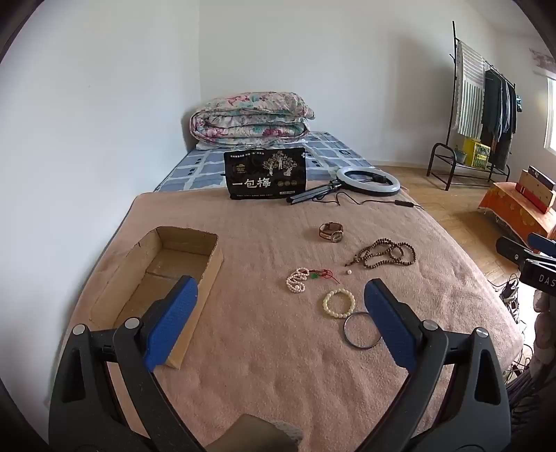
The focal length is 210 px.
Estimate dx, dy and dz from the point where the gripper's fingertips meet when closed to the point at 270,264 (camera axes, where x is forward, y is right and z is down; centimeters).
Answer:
(29.6, -1.6, 5.5)

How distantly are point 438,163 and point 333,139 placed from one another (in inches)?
57.24

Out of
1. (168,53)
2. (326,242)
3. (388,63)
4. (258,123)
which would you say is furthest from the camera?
(388,63)

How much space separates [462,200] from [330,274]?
179.8 cm

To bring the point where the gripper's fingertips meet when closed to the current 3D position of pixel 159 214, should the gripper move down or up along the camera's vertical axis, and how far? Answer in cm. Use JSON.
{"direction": "up", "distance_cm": 5.0}

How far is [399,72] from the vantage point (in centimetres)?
139.7

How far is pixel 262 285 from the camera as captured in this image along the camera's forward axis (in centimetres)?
37.9

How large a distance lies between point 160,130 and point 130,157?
0.957 ft

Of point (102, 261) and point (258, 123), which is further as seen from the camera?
point (258, 123)

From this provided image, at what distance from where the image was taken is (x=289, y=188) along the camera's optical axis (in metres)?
0.638

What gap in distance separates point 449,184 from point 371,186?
4.836 ft

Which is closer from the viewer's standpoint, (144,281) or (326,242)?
(144,281)

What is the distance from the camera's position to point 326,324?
309mm

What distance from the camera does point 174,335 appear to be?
0.080 metres

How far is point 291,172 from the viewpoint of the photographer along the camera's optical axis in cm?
61.6

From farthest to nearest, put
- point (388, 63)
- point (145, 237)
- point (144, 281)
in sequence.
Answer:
point (388, 63) > point (145, 237) > point (144, 281)

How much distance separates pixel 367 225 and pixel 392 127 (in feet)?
5.591

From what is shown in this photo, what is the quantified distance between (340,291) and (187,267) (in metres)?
0.301

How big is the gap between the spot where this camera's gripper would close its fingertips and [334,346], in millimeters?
229

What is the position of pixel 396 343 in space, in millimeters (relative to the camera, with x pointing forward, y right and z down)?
(69, 49, 52)

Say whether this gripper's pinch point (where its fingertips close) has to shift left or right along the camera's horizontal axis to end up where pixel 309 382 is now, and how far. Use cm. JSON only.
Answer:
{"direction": "right", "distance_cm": 4.3}

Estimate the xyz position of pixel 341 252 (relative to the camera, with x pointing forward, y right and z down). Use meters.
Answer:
(0.452, 0.136, 0.073)

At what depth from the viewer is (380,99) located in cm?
155.6

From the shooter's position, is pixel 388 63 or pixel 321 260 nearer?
pixel 321 260

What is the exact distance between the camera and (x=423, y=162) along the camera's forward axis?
1913mm

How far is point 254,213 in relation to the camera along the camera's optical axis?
0.585m

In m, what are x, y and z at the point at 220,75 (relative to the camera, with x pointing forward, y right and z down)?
(1.356, -0.452, -1.116)
